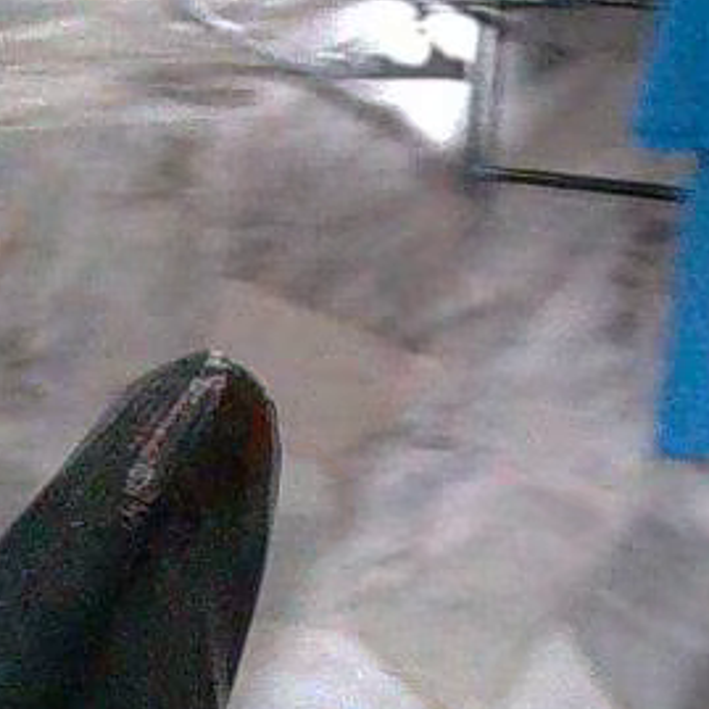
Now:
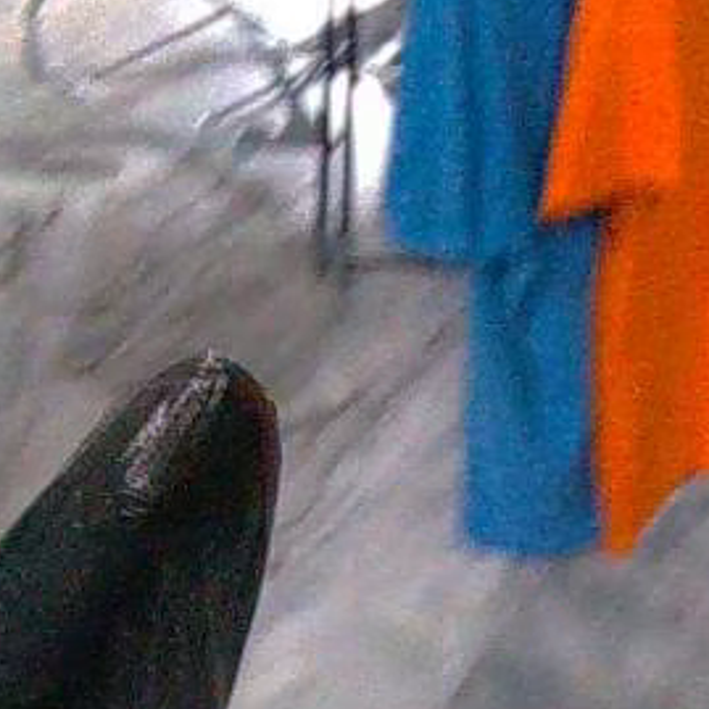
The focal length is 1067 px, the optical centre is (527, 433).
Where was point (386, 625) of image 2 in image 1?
[549, 493]
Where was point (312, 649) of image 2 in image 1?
[483, 511]
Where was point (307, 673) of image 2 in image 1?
[481, 531]
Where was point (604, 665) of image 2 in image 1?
out of view
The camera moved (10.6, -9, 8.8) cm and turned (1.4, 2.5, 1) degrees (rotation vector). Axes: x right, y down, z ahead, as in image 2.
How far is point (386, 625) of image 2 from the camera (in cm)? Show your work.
Same point in image 1: (549, 493)
Lens distortion: small
Corrected for the turn = (549, 493) rotated by (-1.4, -2.5, -1) degrees = (504, 519)
Parallax in x = 504 - 386 = 118 px
Pixels from centre = 504 - 527 = -23 px
Depth = (focal length × move right - pixels from centre × move ahead) / parallax = (1067 × 10.6 - (-23) × 8.8) / 118 = (11310.2 - (-202.4)) / 118 = 11512.6 / 118 = 97.6 cm
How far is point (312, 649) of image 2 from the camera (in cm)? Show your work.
Same point in image 1: (483, 511)
Lens distortion: small
Corrected for the turn = (483, 511) rotated by (-1.4, -2.5, -1) degrees = (438, 539)
Parallax in x = 438 - 312 = 126 px
Pixels from centre = 438 - 527 = -89 px
Depth = (focal length × move right - pixels from centre × move ahead) / parallax = (1067 × 10.6 - (-89) × 8.8) / 126 = (11310.2 - (-783.2)) / 126 = 12093.4 / 126 = 96.0 cm
